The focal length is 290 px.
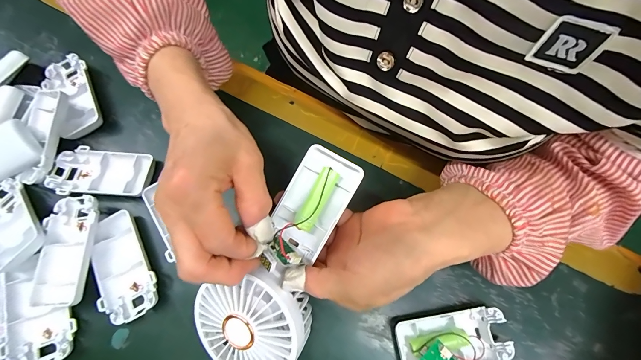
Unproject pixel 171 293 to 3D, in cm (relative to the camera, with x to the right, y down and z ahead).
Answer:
(-13.8, 10.5, 27.2)

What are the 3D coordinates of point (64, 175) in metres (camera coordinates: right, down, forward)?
(-0.257, -0.004, 0.295)

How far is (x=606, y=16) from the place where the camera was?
5.22 inches

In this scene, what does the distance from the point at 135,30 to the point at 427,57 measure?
19.6 cm

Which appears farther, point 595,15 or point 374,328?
point 374,328

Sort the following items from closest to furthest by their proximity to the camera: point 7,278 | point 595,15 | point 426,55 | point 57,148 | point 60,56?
point 595,15 < point 426,55 < point 7,278 < point 57,148 < point 60,56

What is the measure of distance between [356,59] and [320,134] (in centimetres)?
12.1

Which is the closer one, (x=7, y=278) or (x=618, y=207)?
(x=618, y=207)

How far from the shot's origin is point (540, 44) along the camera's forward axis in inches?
6.01

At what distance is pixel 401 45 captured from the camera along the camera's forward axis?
0.192 metres

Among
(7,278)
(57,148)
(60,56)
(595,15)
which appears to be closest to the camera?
(595,15)

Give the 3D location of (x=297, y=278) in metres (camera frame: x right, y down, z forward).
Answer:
(-0.015, 0.064, 0.190)

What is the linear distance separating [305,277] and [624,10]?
0.678ft

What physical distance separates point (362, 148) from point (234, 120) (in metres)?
0.154

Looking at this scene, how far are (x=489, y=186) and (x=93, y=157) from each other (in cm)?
36.6

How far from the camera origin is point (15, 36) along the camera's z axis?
1.141 feet

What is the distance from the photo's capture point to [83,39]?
34.9cm

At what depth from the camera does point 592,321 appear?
0.267 m

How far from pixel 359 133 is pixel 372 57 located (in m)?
0.114

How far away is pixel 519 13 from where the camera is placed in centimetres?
15.0

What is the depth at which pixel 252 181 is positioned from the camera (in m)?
0.183

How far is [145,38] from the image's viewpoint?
20.2 centimetres
